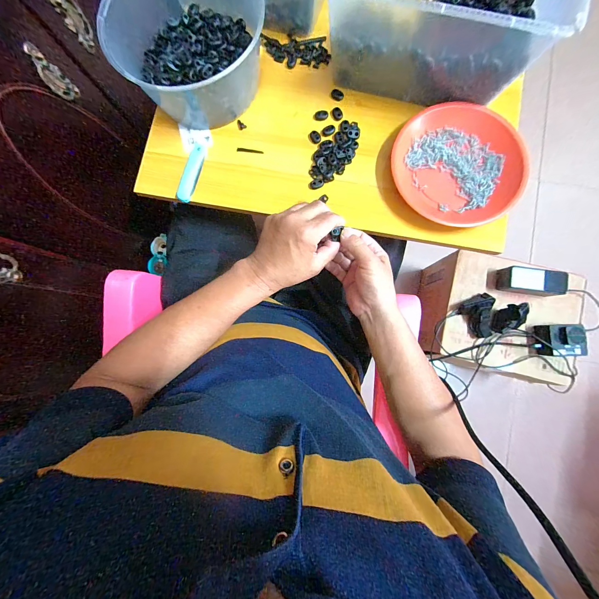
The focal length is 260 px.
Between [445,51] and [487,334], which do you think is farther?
[487,334]

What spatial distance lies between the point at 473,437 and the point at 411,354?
0.105 meters

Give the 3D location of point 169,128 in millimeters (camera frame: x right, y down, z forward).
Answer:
(-230, -302, 465)

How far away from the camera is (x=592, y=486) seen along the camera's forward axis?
85.6 cm

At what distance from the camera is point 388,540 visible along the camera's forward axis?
178mm

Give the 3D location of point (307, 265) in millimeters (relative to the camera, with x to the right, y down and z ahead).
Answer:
(10, -43, 329)

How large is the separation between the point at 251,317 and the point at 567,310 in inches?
30.75

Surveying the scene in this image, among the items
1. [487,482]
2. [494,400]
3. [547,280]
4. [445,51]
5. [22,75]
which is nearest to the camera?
[487,482]

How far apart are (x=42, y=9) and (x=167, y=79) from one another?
8.82 inches

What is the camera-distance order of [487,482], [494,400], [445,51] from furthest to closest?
[494,400] > [445,51] > [487,482]

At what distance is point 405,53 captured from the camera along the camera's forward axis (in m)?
0.365

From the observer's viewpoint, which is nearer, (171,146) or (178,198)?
(178,198)

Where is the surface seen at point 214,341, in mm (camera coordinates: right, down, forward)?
(-110, 54, 339)

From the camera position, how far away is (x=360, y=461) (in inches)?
8.65

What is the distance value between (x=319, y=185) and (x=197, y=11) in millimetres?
352

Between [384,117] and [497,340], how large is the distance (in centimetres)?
56.1

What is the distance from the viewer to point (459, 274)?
0.669 m

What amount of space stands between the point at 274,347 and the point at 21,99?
0.554 metres

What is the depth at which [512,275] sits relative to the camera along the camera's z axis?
62.1 centimetres

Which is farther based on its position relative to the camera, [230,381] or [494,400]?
[494,400]

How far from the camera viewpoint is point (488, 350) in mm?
640

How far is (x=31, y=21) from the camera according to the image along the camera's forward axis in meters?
0.402

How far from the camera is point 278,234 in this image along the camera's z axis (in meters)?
0.312
